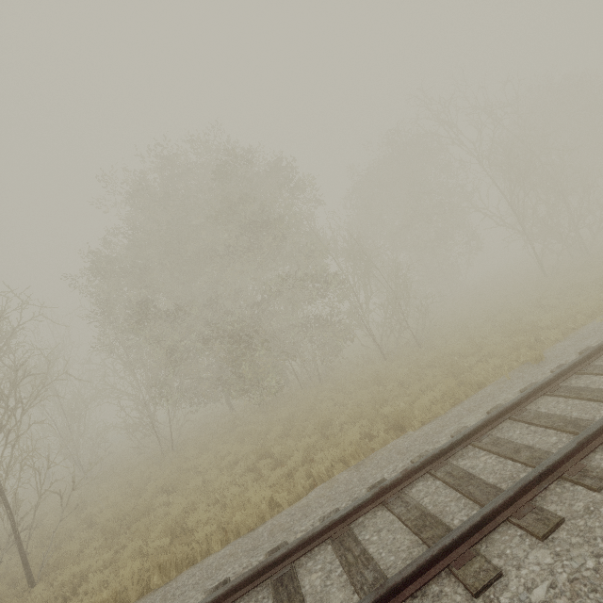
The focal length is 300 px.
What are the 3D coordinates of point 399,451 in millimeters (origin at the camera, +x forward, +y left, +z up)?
(6551, -2119, -3265)

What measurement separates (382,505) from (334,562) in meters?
1.15

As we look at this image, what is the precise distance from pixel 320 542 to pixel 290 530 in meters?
0.94

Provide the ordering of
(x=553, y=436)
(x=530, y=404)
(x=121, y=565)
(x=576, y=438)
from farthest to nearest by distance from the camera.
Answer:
(x=121, y=565) > (x=530, y=404) > (x=553, y=436) > (x=576, y=438)

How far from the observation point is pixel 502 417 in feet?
18.8

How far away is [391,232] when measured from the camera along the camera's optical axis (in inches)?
1033

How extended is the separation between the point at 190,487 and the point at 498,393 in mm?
9702

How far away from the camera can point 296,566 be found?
4418mm

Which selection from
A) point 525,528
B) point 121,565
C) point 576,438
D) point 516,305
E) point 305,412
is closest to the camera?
point 525,528

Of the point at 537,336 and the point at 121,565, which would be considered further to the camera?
the point at 537,336

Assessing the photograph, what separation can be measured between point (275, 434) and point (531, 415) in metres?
8.40

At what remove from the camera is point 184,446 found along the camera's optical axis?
16203 millimetres

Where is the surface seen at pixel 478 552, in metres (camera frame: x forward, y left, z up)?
(3.43, -2.01, -2.85)

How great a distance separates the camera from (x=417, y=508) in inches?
175

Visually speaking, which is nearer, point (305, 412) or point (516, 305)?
point (305, 412)

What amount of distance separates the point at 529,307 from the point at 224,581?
16.5 meters

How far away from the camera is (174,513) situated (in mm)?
8070

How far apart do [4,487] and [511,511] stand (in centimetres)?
1231

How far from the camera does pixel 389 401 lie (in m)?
10.6

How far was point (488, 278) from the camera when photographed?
107 ft

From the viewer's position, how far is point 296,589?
3.97m

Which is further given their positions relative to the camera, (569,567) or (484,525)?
(484,525)

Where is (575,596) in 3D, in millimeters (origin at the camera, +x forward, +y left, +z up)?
(2799, -2541, -2742)
